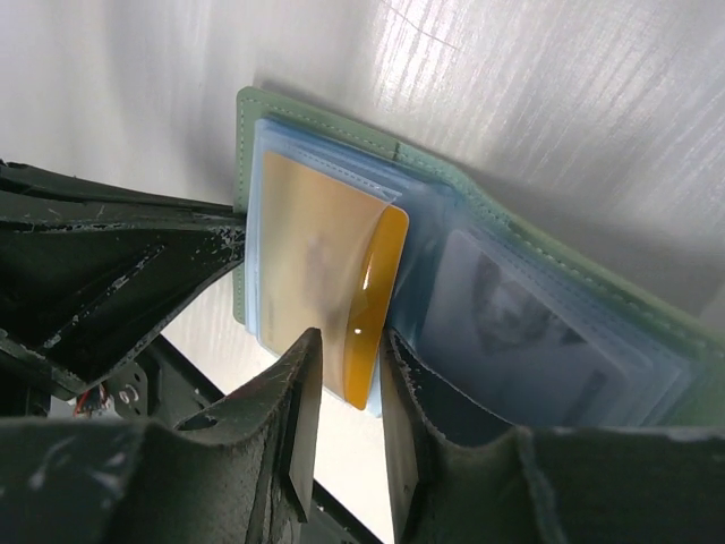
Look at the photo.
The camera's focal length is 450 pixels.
the point at [93, 186] observed depth: 14.9 centimetres
extra depth of the yellow-orange credit card at [329, 272] over the point at [723, 210]: 4.9 centimetres
the point at [240, 237] vs the point at [510, 406] nearer camera: The point at [510, 406]
the grey-white card at [510, 312] observed depth: 11.8 centimetres
range offset the point at [276, 299] behind the point at [342, 37]: 3.5 centimetres
viewer distance to the point at [582, 113]: 10.1 centimetres
3D dist the grey-white card at [510, 312] to the yellow-orange credit card at [329, 272]: 5.7 centimetres
the point at [276, 299]–the point at [93, 186] distance: 7.3 centimetres
